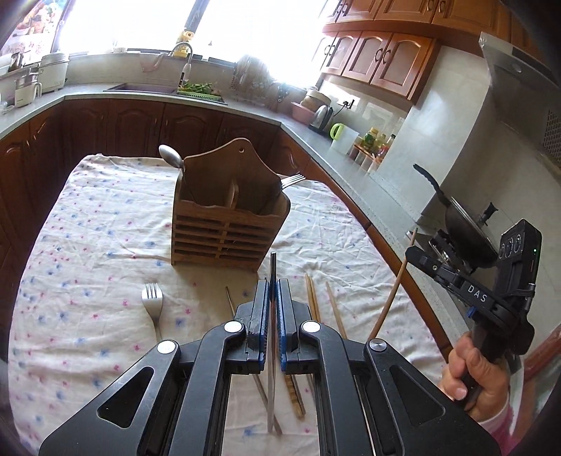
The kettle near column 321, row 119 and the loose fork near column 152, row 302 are 149.7cm apart.
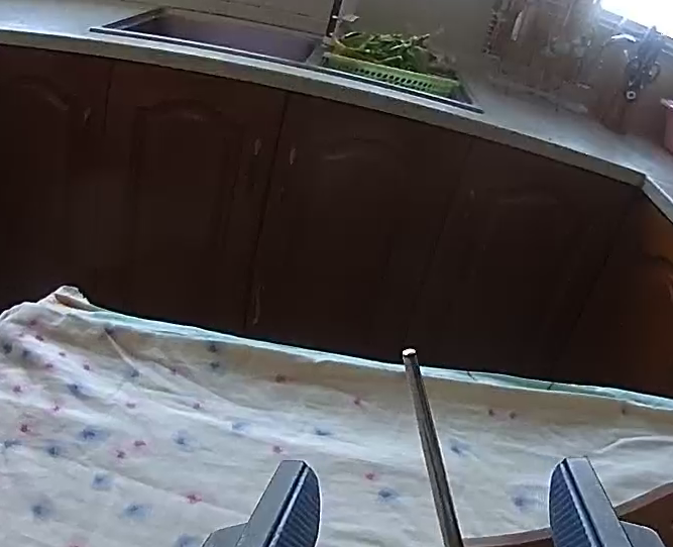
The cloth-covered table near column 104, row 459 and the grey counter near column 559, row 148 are 101.7cm apart.
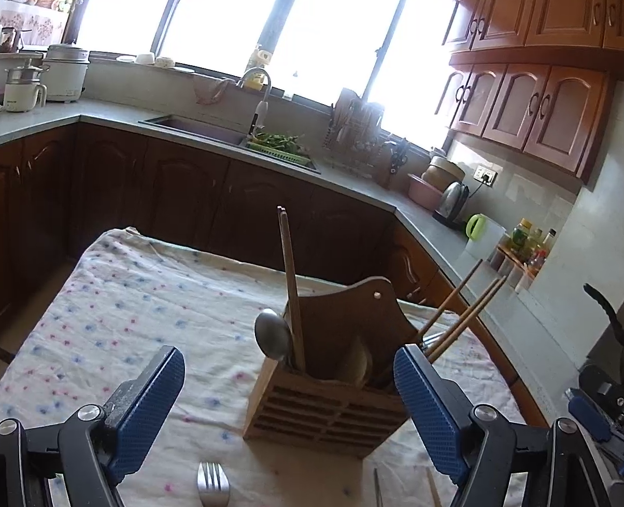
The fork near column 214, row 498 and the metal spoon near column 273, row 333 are 16.0cm apart.
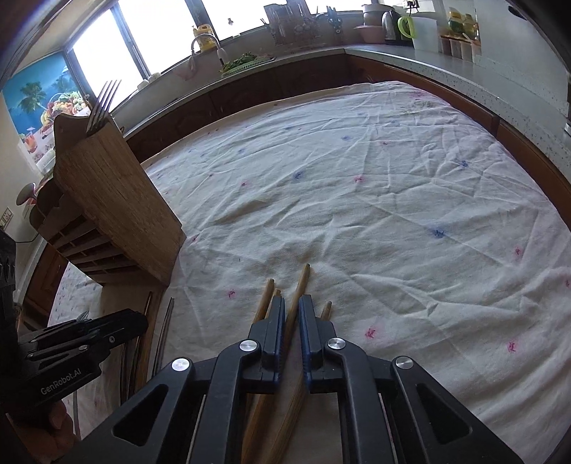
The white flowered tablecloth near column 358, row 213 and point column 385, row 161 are 7.4cm apart.
